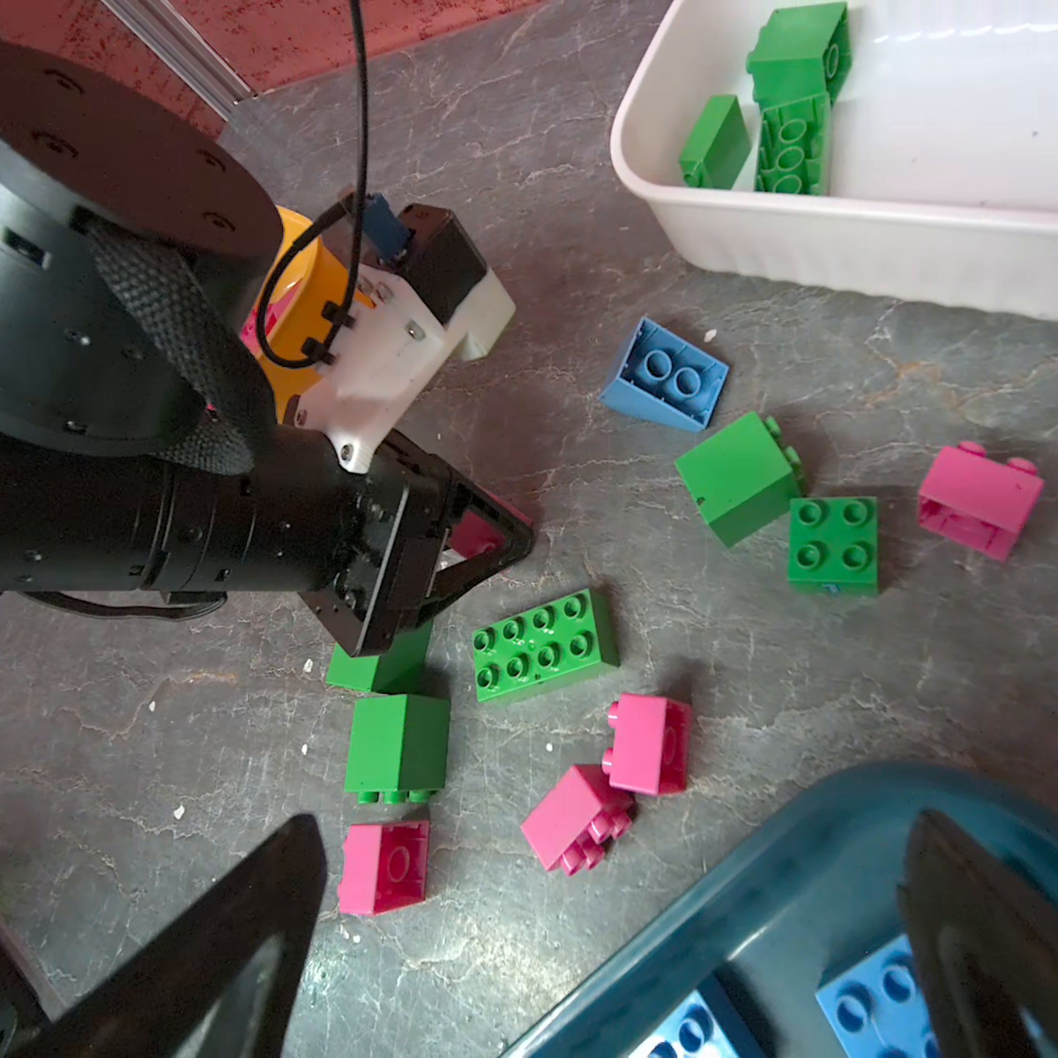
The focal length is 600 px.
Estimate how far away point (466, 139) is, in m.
0.457
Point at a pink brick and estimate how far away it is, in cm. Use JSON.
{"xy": [652, 721], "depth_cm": 21.9}
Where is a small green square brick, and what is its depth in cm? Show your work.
Position in the image: (399, 729)
Edges: (349, 746), (447, 751)
Size in the image = sqrt((447 - 349)^2 + (751 - 746)^2) = 98 px
Physical size ≈ 4.4 cm
Distance = focal length * physical size / size in the image = 600 * 4.4 / 98 = 26.9 cm
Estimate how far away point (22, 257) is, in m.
0.112
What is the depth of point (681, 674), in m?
0.252
